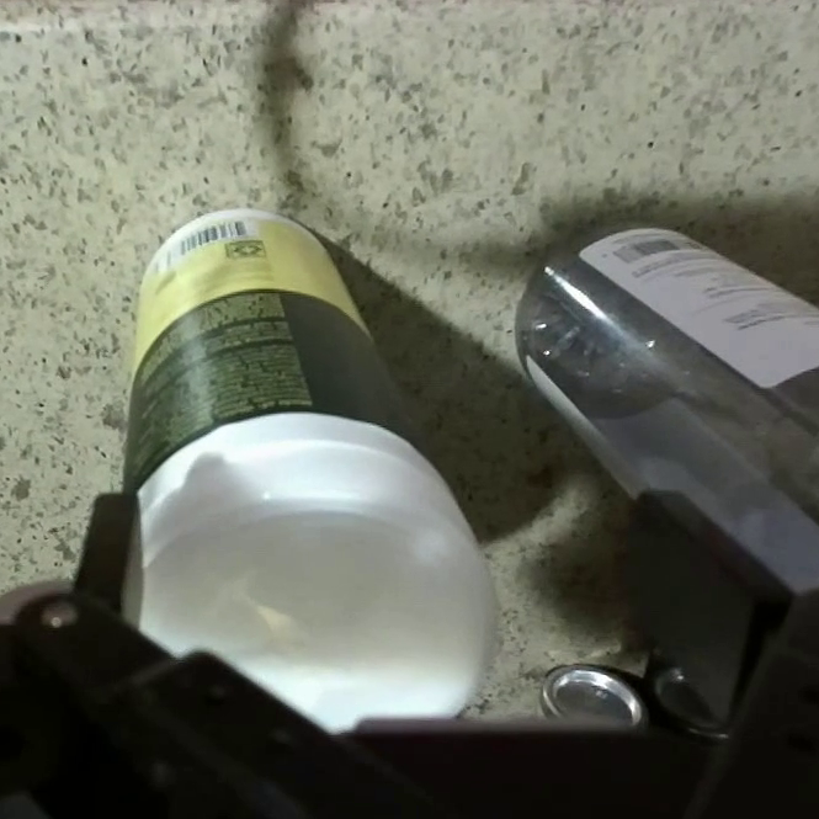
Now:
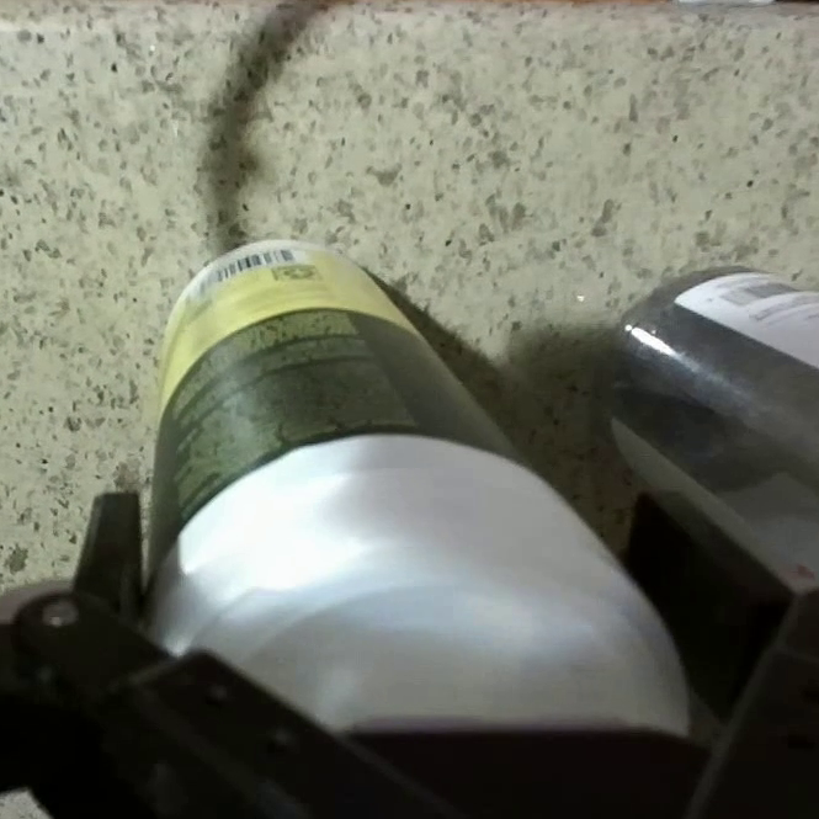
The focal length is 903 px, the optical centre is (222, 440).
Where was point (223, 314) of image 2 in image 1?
[182, 290]
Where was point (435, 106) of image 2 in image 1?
[369, 86]
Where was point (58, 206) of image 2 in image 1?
[41, 184]
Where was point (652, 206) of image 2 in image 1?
[564, 167]
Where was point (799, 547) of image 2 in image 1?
[649, 470]
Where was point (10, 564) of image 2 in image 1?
[16, 493]
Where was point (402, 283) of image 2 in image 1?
[346, 242]
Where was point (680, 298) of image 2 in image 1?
[583, 252]
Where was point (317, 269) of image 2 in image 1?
[263, 244]
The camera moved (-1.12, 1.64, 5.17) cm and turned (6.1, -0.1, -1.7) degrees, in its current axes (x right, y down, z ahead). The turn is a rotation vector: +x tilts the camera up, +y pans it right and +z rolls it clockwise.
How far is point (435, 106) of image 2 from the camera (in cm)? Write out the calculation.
In image 1: (369, 86)
Lens distortion: small
Without the rotation = (369, 86) rotated by (-6.1, 0.1, 1.7) degrees = (374, 197)
Parallax in y = 197 - 106 = 91 px
Pixels from centre = 197 - 440 = -243 px
Depth = (focal length · move down - pixels from centre · move ahead) / parallax = (903 · 1.64 - (-243) · 5.17) / 91 = (1480.92 - (-1256.31)) / 91 = 2737.23 / 91 = 30.1 cm
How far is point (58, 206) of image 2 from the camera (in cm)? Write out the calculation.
In image 1: (41, 184)
Lens distortion: small
Without the rotation = (41, 184) rotated by (-6.1, 0.1, 1.7) degrees = (53, 280)
Parallax in y = 280 - 206 = 74 px
Pixels from centre = 280 - 440 = -160 px
Depth = (focal length · move down - pixels from centre · move ahead) / parallax = (903 · 1.64 - (-160) · 5.17) / 74 = (1480.92 - (-827.2)) / 74 = 2308.12 / 74 = 31.2 cm
